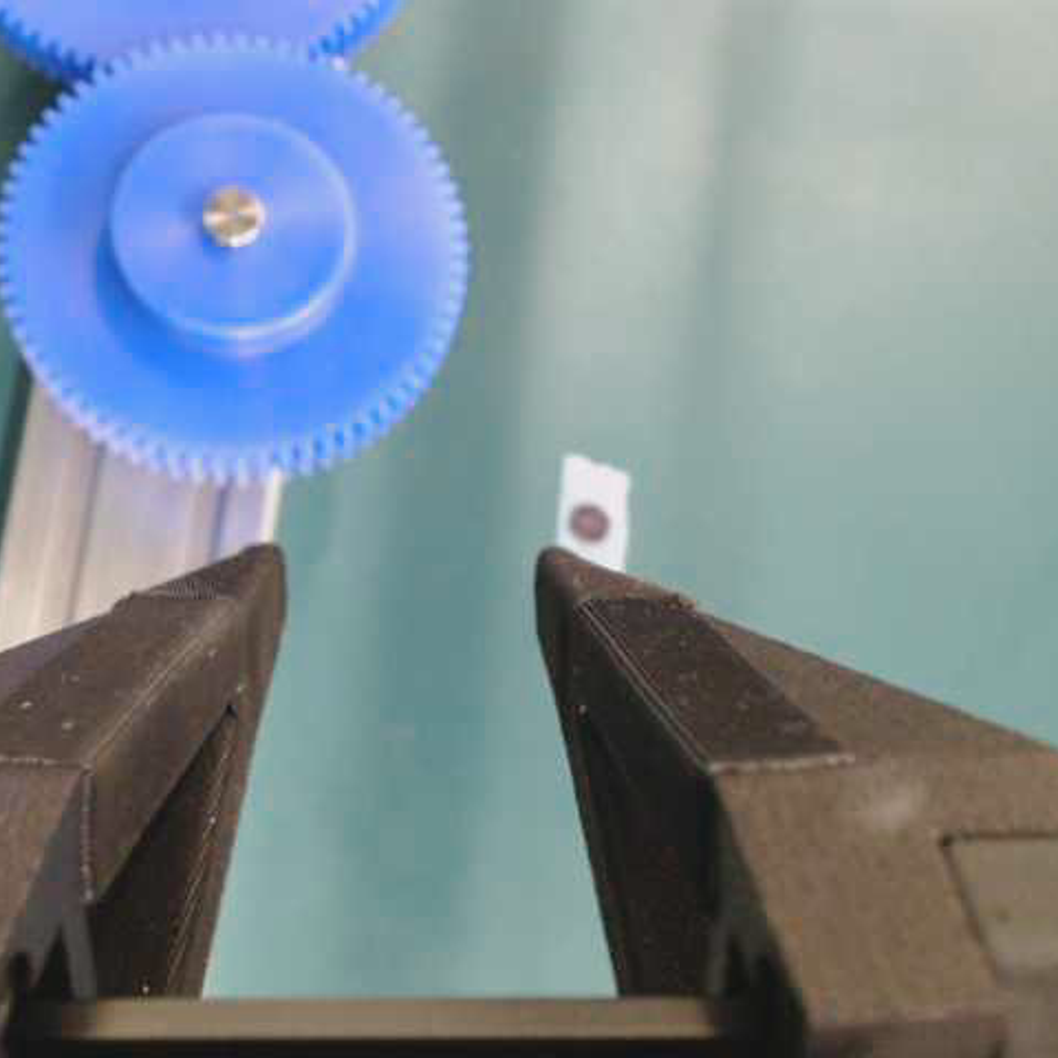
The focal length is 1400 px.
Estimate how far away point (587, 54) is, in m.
0.412
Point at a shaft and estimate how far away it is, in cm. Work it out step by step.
Location: (236, 214)
Edge pixels: (203, 216), (265, 216)
Size in the image = 265 - 203 = 62 px
Actual size: about 1.2 cm
Depth = focal length * actual size / size in the image = 1400 * 1.2 / 62 = 27.1 cm
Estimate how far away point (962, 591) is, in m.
0.367
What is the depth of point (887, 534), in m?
0.370
